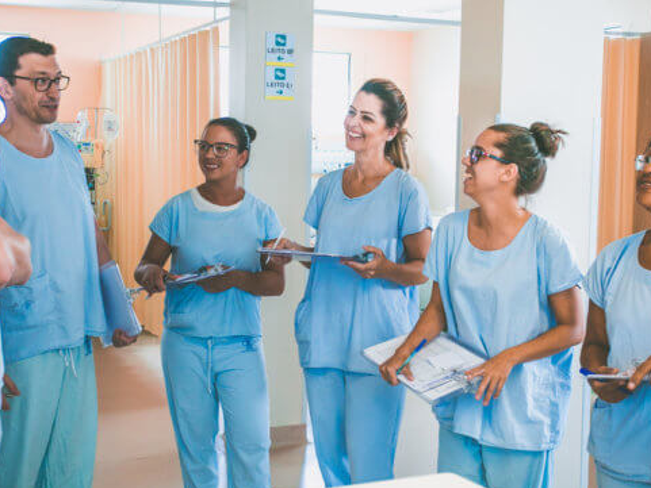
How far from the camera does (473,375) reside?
215 centimetres

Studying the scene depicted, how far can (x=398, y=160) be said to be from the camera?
9.51ft

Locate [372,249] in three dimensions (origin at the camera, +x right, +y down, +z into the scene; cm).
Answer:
(15, 2, 264)

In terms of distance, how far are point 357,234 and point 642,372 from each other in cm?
116

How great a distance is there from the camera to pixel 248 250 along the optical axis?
2.95 m

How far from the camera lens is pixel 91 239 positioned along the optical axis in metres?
2.47

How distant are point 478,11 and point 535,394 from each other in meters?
1.34

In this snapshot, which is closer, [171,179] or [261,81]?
[261,81]

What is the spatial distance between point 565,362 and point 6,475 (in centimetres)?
158

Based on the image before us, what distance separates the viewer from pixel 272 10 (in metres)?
4.25

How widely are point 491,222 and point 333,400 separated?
88 cm

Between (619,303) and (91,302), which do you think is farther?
(91,302)

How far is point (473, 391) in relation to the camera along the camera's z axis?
216 centimetres

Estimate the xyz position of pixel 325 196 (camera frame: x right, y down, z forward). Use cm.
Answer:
(0, -17, 293)

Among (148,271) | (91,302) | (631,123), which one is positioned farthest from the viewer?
(631,123)

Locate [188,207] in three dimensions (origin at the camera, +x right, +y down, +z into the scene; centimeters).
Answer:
(-49, -13, 299)

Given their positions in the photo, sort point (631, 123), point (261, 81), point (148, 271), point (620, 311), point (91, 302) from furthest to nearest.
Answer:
1. point (631, 123)
2. point (261, 81)
3. point (148, 271)
4. point (91, 302)
5. point (620, 311)

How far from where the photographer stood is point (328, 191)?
293 cm

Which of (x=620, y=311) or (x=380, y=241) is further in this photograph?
(x=380, y=241)

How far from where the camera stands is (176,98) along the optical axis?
5689mm

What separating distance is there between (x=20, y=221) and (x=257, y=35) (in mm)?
2205

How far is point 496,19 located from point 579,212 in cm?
72

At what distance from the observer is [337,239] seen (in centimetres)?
280
